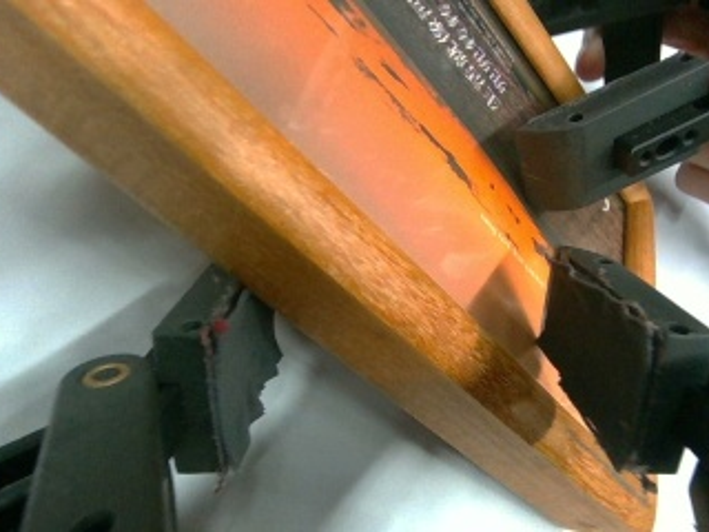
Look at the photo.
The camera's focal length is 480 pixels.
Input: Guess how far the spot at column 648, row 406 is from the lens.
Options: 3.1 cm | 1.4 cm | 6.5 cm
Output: 6.5 cm
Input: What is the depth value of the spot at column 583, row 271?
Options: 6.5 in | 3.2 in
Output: 3.2 in
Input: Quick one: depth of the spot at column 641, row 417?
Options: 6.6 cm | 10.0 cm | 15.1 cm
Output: 6.6 cm
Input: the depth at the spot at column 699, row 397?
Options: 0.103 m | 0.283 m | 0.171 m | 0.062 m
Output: 0.062 m
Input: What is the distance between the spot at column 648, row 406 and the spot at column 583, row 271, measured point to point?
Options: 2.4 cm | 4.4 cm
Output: 2.4 cm
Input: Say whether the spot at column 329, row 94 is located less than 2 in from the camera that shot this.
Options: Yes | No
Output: No
